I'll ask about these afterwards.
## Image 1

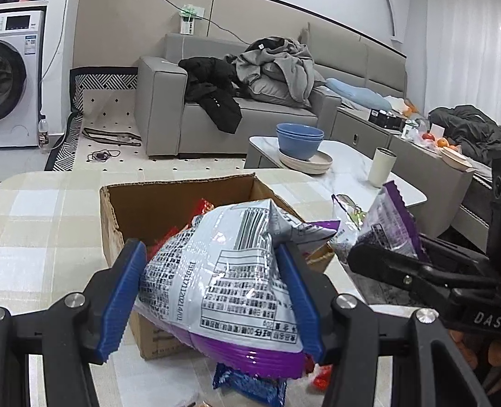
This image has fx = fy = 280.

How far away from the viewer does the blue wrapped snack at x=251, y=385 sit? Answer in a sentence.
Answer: The blue wrapped snack at x=251, y=385 has a depth from the camera of 23.5 cm.
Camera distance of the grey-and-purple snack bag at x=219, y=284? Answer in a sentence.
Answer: The grey-and-purple snack bag at x=219, y=284 is at a depth of 9.7 cm.
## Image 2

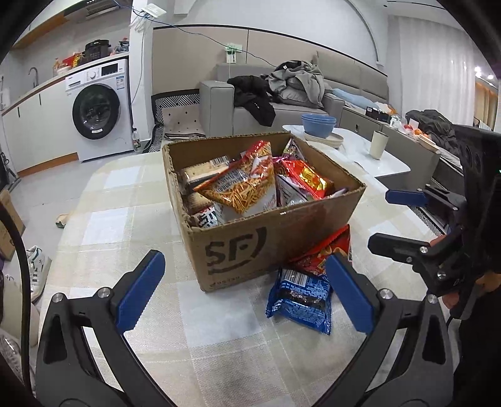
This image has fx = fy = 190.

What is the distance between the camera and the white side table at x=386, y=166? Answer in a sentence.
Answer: From the lens, the white side table at x=386, y=166 is about 76.8 cm away.
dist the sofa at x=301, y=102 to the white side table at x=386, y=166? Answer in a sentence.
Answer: As the crow flies, the sofa at x=301, y=102 to the white side table at x=386, y=166 is 128.8 cm.
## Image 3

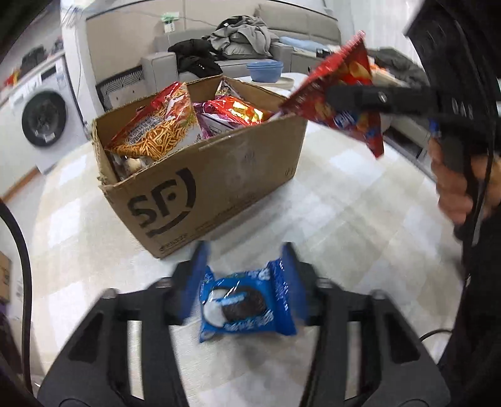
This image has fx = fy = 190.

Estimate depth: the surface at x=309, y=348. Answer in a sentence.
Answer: The scene depth at the surface at x=309, y=348 is 13.4 cm.
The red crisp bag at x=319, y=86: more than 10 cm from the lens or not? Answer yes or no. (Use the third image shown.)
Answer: yes
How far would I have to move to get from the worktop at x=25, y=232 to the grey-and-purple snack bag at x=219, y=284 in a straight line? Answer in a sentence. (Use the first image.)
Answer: The real-world distance between the worktop at x=25, y=232 and the grey-and-purple snack bag at x=219, y=284 is approximately 39.9 cm.
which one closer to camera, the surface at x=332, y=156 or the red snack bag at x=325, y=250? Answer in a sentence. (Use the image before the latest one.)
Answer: Between the surface at x=332, y=156 and the red snack bag at x=325, y=250, the one more in the foreground is the red snack bag at x=325, y=250.
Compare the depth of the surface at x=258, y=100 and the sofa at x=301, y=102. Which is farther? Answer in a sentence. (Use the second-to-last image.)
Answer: Checking the surface at x=258, y=100 against the sofa at x=301, y=102, the farther from the camera turns out to be the sofa at x=301, y=102.
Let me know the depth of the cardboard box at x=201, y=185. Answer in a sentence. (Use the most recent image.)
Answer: The z-distance from the camera to the cardboard box at x=201, y=185 is 17.1 cm.
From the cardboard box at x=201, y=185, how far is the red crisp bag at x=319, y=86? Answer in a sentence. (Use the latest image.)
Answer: The real-world distance between the cardboard box at x=201, y=185 and the red crisp bag at x=319, y=86 is approximately 14.9 cm.
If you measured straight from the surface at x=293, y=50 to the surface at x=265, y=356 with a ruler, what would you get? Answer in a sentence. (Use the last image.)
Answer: The 3D distance between the surface at x=293, y=50 and the surface at x=265, y=356 comes to 246.6 cm.
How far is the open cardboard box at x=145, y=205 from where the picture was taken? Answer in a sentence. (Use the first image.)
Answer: Measured from the camera, the open cardboard box at x=145, y=205 is 34.3 cm away.
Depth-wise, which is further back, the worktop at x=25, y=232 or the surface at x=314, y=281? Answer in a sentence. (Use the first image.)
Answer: When the worktop at x=25, y=232 and the surface at x=314, y=281 are compared by camera distance, the farther is the worktop at x=25, y=232.
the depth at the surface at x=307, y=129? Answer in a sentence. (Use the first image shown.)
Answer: The camera sees the surface at x=307, y=129 at a depth of 107.6 cm.
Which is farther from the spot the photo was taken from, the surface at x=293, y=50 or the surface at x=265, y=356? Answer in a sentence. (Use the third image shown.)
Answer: Depth comparison of the surface at x=293, y=50 and the surface at x=265, y=356: the farther is the surface at x=293, y=50.
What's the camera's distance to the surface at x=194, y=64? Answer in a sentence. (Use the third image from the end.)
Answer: By my estimate, the surface at x=194, y=64 is 153.5 cm from the camera.
